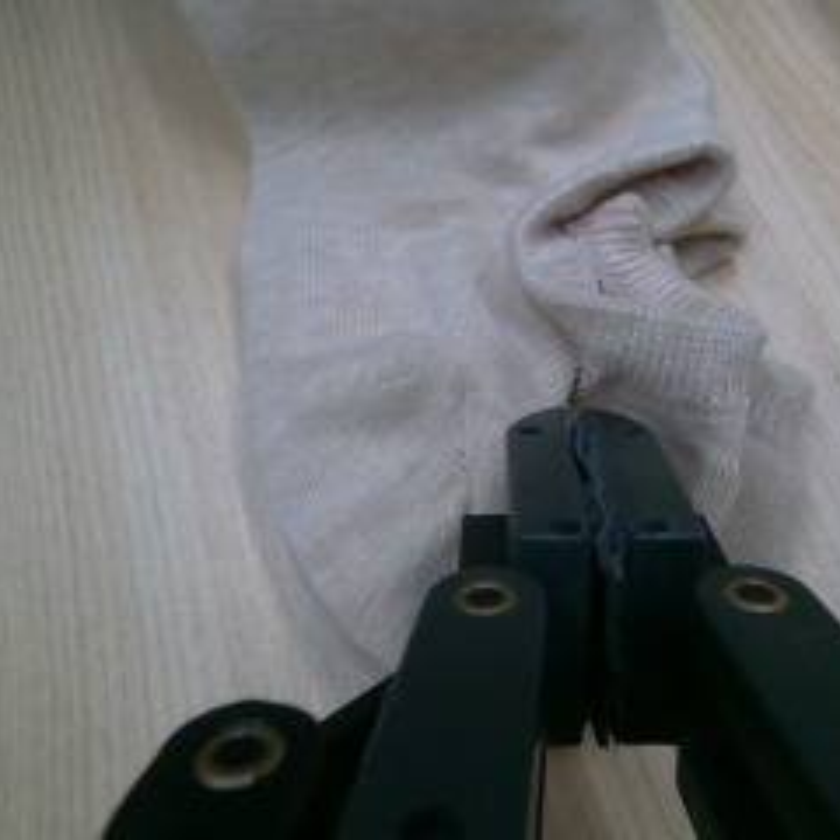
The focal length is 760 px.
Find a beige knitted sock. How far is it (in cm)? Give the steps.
Position in the image: (488, 229)
Opposite edges: (247, 338), (704, 270)
Apparent span = sqrt((704 - 247)**2 + (338 - 270)**2) = 462 px
Physical span ~ 7.1 cm
Distance from the camera = focal length * physical span / apparent span = 760 * 7.1 / 462 = 11.7 cm
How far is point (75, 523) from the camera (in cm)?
12.0
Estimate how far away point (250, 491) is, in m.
0.12
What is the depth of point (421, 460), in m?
0.10
